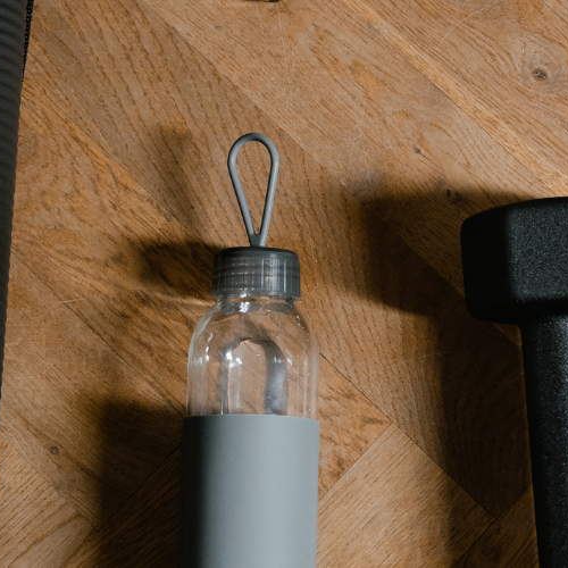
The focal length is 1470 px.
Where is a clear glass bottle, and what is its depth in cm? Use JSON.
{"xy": [251, 359], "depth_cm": 77.6}
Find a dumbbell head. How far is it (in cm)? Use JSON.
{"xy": [554, 258], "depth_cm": 71.4}
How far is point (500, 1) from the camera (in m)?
0.812
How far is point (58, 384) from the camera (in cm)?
77.0
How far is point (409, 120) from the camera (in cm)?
79.9
